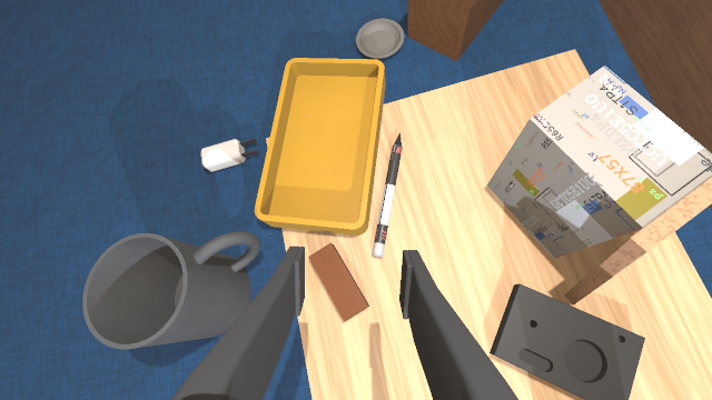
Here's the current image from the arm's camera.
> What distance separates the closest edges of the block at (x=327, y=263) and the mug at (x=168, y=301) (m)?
0.04 meters
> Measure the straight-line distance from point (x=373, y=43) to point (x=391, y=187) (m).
0.17 meters
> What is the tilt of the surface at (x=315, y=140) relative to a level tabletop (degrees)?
0°
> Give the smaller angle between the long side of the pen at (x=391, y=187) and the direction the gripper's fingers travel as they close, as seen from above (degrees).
80°
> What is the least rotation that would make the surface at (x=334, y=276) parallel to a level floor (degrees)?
0°
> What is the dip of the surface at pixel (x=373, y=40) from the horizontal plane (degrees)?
1°
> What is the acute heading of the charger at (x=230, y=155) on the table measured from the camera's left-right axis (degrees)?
14°
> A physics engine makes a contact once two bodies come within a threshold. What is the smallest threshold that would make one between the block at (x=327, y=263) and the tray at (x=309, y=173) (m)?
0.01 meters
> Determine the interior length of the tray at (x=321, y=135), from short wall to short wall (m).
0.16 meters
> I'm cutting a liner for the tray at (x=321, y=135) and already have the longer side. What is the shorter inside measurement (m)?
0.09 meters
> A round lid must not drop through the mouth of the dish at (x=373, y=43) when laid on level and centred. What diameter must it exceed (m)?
0.04 meters
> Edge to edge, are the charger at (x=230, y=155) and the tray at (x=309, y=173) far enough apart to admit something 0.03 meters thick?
no
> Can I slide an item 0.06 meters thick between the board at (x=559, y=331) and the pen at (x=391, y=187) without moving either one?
yes
